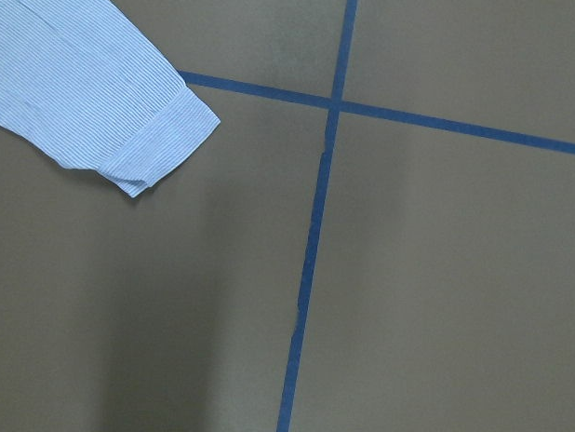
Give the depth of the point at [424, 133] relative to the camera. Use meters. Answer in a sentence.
Along the camera's viewing axis, the point at [424, 133] is 0.388 meters out.
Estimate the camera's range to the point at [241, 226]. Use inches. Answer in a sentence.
The camera is separated from the point at [241, 226] by 14.7 inches.
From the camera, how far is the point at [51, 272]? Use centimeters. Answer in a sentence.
The point at [51, 272] appears at a camera distance of 36.1 centimeters.
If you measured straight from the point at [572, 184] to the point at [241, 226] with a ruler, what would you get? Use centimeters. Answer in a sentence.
The actual distance between the point at [572, 184] and the point at [241, 226] is close to 30.4 centimeters.
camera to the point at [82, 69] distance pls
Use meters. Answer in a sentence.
The distance from the camera to the point at [82, 69] is 0.378 meters.
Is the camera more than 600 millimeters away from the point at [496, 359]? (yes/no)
No.
